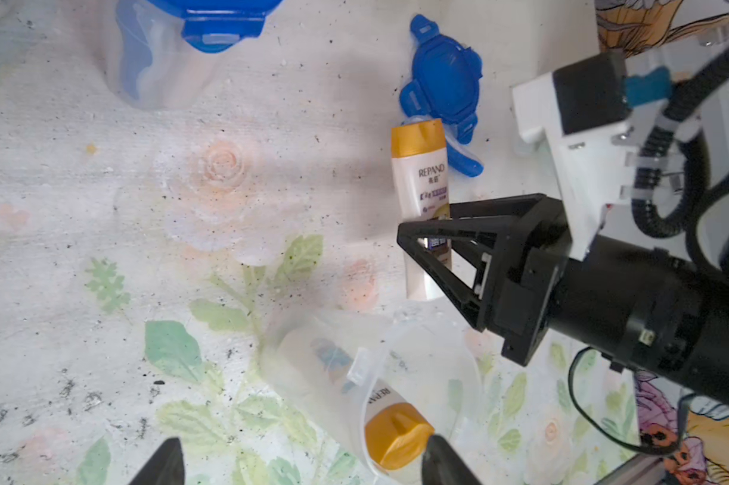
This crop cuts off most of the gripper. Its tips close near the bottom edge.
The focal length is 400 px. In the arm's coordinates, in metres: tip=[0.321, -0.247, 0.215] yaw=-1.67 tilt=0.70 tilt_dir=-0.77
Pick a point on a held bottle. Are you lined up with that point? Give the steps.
Held bottle: pixel (422, 181)
Spot straight below the gripper: (171, 331)
Gap right in the image ≈ 0.146 m
Gap up in the image ≈ 0.096 m
Image right, in the arm's axes = (cos(yaw), sin(yaw)) = (cos(-1.67), sin(-1.67)) = (-0.099, -0.995)
Image up, in the arm's axes = (-sin(yaw), cos(yaw)) = (0.995, -0.099)
Move = gap right * image right + gap up * image up = 0.146 * (-0.099, -0.995) + 0.096 * (0.995, -0.099) = (0.081, -0.155) m
New position = tip + move = (0.321, -0.247) + (0.081, -0.155) = (0.402, -0.402) m
Length of the move = sqrt(0.081^2 + (-0.155)^2) = 0.175 m
Lined up (within 0.02 m)? 0.175 >= 0.02, so no
